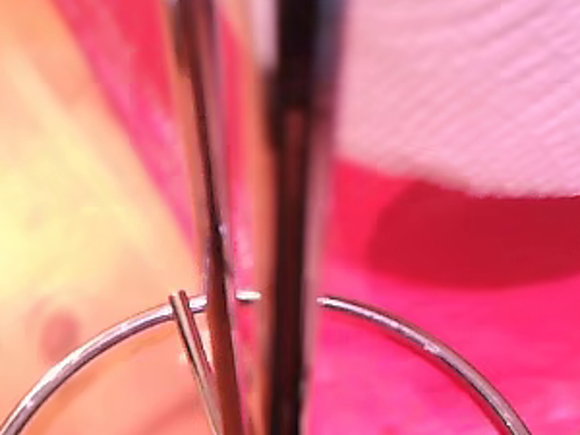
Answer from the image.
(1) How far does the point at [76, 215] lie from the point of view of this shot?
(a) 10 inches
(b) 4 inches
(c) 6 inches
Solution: a
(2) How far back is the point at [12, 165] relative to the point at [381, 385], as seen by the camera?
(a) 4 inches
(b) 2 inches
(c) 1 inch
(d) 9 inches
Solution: b
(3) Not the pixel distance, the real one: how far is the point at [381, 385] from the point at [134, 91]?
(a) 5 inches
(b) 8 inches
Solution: a
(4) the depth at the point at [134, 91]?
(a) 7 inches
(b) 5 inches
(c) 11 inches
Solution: c
